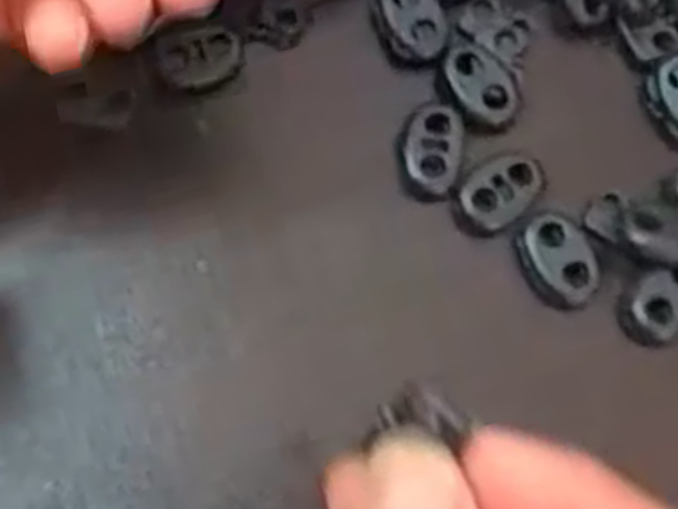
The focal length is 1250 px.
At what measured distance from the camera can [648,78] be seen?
0.968 ft

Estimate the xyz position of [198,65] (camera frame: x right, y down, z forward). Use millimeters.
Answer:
(-33, -44, 288)

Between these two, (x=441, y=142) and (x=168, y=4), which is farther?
(x=441, y=142)

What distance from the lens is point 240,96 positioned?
0.950ft

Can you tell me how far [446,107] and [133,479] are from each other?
0.11 metres

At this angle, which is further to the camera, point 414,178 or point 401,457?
point 414,178

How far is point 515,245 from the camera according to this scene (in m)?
0.29

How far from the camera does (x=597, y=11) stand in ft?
0.97

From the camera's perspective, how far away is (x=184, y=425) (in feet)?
0.91

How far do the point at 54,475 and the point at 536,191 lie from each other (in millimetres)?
124

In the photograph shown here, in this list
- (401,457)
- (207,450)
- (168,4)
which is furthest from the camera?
(207,450)

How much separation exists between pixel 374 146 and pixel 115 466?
0.09 meters

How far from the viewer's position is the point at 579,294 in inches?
11.16

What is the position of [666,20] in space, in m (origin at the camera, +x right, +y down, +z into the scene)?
(0.076, -0.055, 0.297)

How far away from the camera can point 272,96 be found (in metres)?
0.29

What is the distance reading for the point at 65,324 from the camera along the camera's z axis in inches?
11.03

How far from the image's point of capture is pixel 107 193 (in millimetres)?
286

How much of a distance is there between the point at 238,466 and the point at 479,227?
7.6 cm

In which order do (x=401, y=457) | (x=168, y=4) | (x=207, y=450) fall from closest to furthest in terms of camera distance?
(x=401, y=457)
(x=168, y=4)
(x=207, y=450)

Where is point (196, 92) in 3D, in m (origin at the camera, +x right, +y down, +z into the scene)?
(-0.033, -0.038, 0.289)

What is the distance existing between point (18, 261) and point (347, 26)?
0.310ft

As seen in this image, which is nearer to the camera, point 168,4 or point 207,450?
point 168,4
